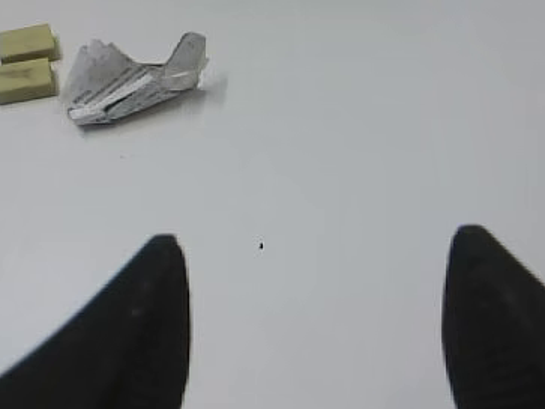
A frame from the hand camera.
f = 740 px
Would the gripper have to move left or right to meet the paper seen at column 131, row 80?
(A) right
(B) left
B
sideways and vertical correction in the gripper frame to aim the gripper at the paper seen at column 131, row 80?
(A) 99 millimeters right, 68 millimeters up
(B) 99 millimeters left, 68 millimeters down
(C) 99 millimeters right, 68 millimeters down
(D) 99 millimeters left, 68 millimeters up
B
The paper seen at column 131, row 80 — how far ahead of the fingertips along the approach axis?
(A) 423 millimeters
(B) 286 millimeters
B
